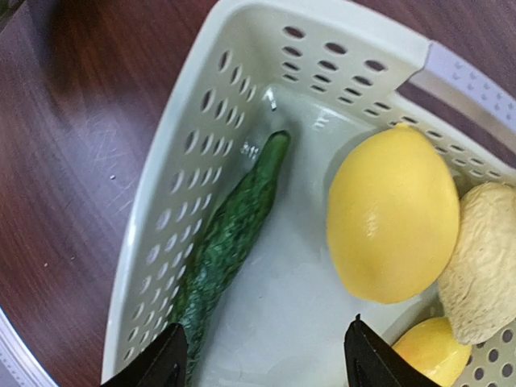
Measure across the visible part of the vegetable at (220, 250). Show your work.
Physical size ≈ 2.5 cm
Opposite edges: (201, 242), (243, 261)
Apparent size = sqrt((243 - 201)^2 + (261 - 242)^2) = 46 px
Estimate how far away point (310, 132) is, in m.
0.15
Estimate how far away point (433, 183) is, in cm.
9.7
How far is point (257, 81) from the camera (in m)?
0.13
